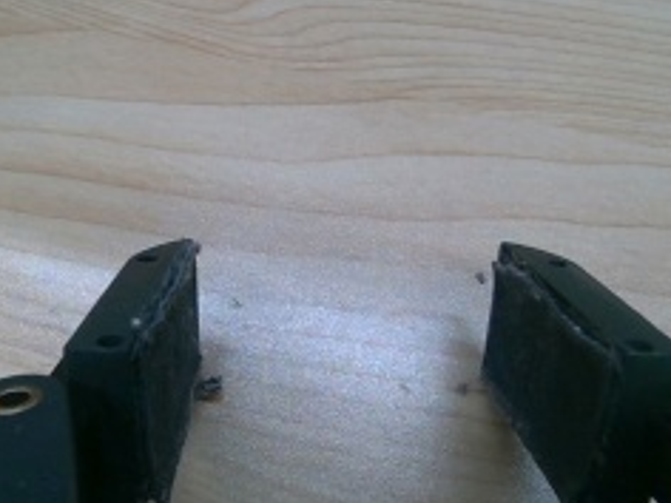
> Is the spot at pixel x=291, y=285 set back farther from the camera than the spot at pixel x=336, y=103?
No
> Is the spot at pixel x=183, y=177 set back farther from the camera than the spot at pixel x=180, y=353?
Yes
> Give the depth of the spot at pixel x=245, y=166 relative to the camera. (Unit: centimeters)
Approx. 12.9 cm
